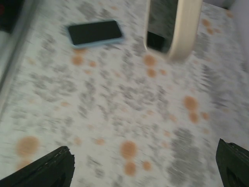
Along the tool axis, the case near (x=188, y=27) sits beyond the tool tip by 1.5 cm.
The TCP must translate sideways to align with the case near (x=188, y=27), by 1.8 cm to the right.
